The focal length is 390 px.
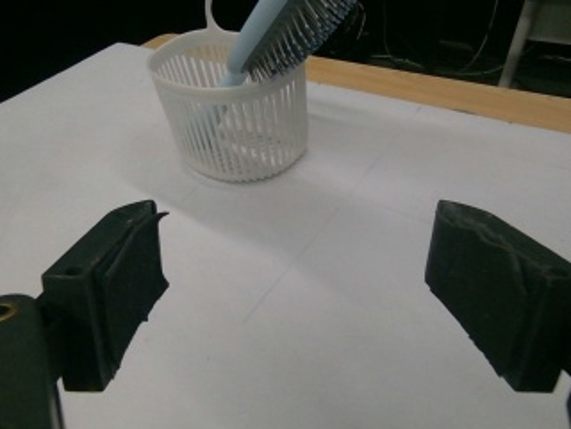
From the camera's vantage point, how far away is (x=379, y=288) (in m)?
0.25

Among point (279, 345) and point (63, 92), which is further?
point (63, 92)

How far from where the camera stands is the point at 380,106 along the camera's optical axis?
1.321 ft

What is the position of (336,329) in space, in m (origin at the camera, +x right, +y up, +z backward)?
(0.030, -0.068, -0.232)

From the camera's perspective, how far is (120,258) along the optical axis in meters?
0.07

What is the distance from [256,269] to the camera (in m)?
0.27

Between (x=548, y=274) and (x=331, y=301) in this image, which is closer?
(x=548, y=274)

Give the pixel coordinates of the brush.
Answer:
(284, 27)

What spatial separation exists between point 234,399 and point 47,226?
0.23 meters

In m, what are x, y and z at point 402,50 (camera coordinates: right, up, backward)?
(0.546, 0.767, -1.848)

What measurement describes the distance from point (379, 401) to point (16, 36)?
111.5cm

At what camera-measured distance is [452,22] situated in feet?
5.16

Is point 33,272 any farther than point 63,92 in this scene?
No

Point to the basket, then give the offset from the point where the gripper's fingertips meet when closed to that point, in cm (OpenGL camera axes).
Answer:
(232, 111), offset (-4.0, 8.0, -16.5)

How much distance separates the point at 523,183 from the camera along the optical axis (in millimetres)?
303

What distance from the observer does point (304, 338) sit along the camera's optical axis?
230mm

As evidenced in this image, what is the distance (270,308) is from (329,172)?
0.455 ft

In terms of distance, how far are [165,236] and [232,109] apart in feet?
0.37

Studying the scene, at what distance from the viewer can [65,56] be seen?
1.01 metres
